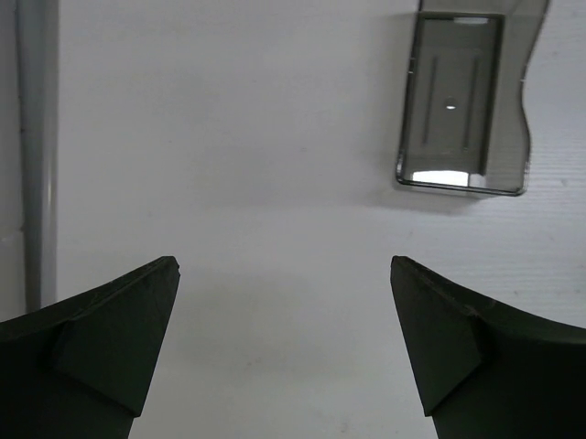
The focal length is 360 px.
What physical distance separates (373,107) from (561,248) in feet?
0.609

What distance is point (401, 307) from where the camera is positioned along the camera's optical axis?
0.450 feet

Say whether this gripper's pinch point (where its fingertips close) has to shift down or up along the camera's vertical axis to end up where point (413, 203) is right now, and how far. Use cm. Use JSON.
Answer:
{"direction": "up", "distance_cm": 3.4}

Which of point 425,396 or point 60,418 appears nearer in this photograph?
point 60,418

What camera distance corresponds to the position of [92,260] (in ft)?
1.134

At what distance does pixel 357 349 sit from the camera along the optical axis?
0.299 m

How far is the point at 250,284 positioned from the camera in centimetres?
31.7

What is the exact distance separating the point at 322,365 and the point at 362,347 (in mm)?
37

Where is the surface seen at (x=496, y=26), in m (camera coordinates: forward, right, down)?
(0.286, 0.162, -0.160)

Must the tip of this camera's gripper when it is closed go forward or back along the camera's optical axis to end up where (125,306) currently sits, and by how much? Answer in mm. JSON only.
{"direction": "back", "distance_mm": 43}

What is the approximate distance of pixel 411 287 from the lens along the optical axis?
124 mm

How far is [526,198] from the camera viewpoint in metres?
0.280

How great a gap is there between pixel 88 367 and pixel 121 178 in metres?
0.291

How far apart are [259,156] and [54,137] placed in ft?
0.710

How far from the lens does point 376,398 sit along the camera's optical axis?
296 millimetres

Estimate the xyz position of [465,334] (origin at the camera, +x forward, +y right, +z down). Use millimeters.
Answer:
(85, 41, 26)

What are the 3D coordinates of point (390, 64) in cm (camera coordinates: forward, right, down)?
(30.1, 8.0, -13.5)

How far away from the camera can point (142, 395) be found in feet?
0.384

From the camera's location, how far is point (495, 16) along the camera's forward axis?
0.933 ft

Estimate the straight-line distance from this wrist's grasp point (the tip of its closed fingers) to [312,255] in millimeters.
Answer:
160

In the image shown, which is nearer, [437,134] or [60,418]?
[60,418]

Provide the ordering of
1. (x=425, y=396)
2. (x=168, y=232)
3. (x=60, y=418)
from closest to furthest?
1. (x=60, y=418)
2. (x=425, y=396)
3. (x=168, y=232)

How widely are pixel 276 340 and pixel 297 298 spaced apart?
0.136ft

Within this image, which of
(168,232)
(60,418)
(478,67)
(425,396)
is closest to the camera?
(60,418)

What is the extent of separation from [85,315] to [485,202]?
11.30 inches

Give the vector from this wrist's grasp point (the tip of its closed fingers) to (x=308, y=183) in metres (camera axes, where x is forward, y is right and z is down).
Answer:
(0.161, 0.017, -0.052)
